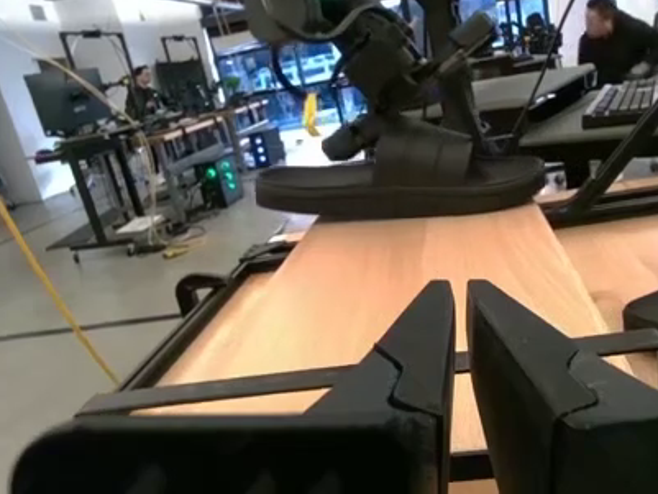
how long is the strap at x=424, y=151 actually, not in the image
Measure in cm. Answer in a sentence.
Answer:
At its longest, the strap at x=424, y=151 measures roughly 8.1 cm.
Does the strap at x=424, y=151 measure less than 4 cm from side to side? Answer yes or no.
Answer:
No.
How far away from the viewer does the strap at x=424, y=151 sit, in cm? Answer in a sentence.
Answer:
The camera sees the strap at x=424, y=151 at a depth of 44.9 cm.
